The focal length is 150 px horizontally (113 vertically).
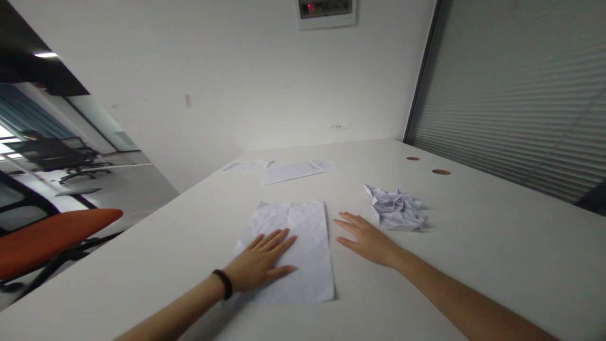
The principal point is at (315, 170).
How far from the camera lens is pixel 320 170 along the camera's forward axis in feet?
2.37

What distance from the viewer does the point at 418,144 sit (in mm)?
1140

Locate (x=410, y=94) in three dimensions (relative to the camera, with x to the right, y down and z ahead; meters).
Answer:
(0.673, -0.714, 1.046)

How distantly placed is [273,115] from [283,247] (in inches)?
43.78

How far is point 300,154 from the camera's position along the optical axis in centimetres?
100.7

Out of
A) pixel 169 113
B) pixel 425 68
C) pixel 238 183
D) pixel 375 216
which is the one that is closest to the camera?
pixel 375 216

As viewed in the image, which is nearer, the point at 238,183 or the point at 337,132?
the point at 238,183

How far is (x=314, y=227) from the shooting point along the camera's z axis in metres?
0.37

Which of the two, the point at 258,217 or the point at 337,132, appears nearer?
the point at 258,217

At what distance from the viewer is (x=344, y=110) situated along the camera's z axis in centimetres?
111.1

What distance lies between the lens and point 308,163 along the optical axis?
83.8 centimetres

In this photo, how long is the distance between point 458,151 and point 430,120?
1.170 ft

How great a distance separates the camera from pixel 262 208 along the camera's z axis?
0.46m

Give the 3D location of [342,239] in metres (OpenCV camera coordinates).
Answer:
(0.057, 0.195, 0.312)

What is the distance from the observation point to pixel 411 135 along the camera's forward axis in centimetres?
119.0

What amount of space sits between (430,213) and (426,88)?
1.14m

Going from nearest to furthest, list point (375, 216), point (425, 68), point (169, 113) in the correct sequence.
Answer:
1. point (375, 216)
2. point (425, 68)
3. point (169, 113)

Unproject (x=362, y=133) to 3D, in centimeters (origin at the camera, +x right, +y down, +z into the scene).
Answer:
(37.1, -38.0, 115.2)

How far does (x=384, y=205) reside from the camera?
414mm

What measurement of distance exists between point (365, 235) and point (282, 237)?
187 mm

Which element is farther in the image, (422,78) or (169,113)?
(169,113)

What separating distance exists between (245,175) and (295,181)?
271mm

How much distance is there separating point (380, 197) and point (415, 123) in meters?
1.06
